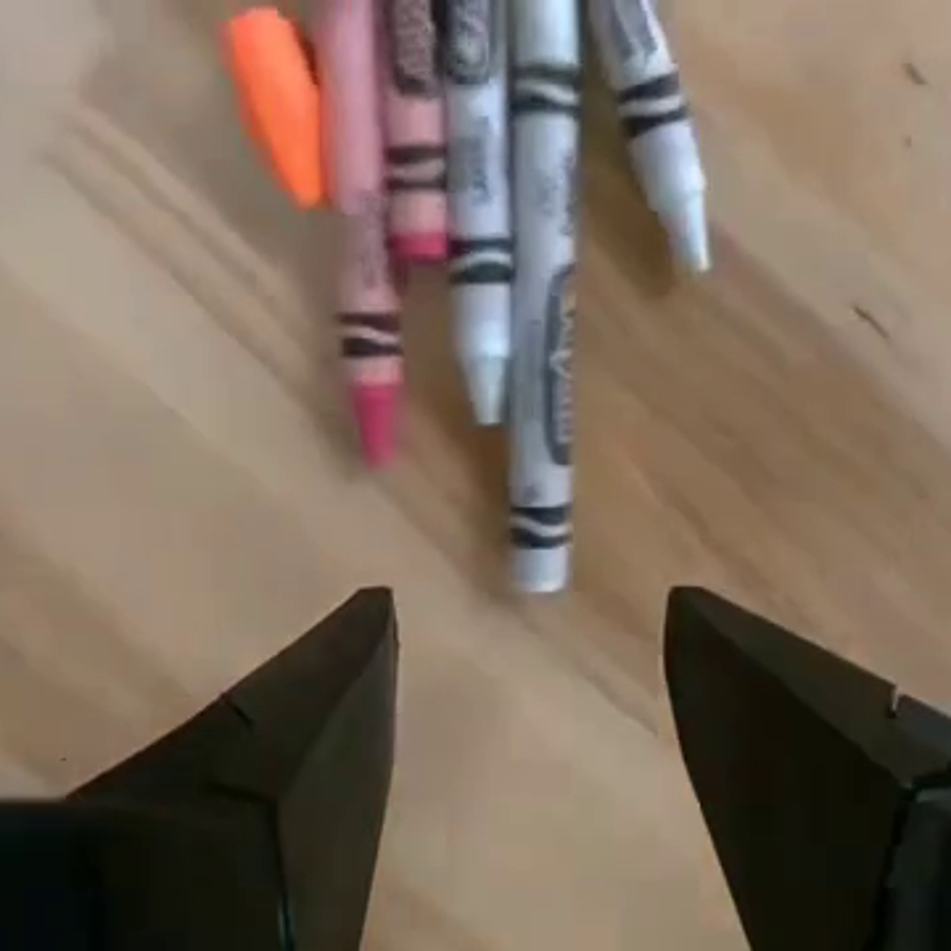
1. Is less or more of the grey-white crayon at (643, 75) found on the photo's right half than on its left half?
1. less 2. more
2. more
2. If x-coordinates increased from the right edge toward the left edge, would the white crayon at (474, 51) have a higher x-coordinate than the grey-white crayon at (643, 75)?
1. yes 2. no
1. yes
